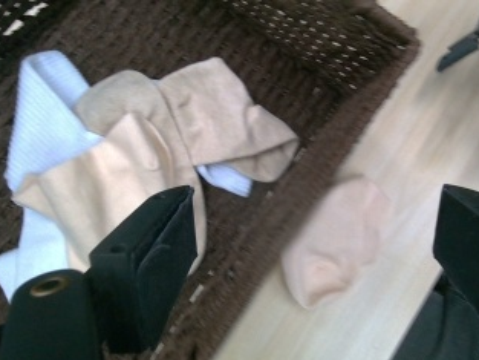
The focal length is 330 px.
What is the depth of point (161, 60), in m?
0.289
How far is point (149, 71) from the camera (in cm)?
28.6
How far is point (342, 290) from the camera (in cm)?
30.6
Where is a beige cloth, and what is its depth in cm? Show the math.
Position in the image: (181, 121)
Opposite edges: (69, 260), (234, 77)
Size in the image = √((234 - 69)² + (260 - 77)²) = 246 px
Actual size ≈ 18.5 cm
Depth = focal length × actual size / size in the image = 330 × 18.5 / 246 = 24.8 cm
